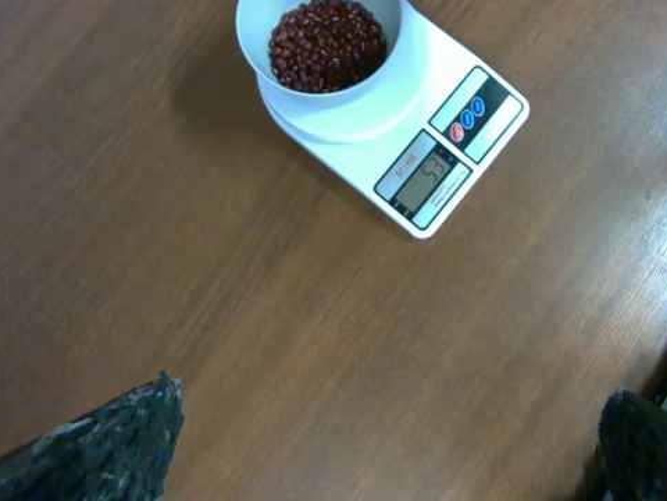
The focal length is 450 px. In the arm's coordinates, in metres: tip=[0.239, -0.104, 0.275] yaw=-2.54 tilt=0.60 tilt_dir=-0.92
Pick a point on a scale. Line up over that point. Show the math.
Scale: pixel (414, 131)
Going straight down, the gripper lands at: (406, 338)
Error right in the picture ≈ 0.005 m
Error up in the picture ≈ 0.172 m
Picture right, in the arm's axes = (cos(yaw), sin(yaw)) = (cos(-2.54), sin(-2.54)) = (-0.824, -0.566)
Picture up, in the arm's axes = (-sin(yaw), cos(yaw)) = (0.566, -0.824)
Move = error right × picture right + error up × picture up = 0.005 × (-0.824, -0.566) + 0.172 × (0.566, -0.824) = (0.093, -0.145) m
New position = tip + move = (0.239, -0.104) + (0.093, -0.145) = (0.332, -0.249) m
Length of the move = √(0.093² + (-0.145)²) = 0.172 m
Lined up already (within 0.02 m)? 0.172 ≥ 0.02, so no
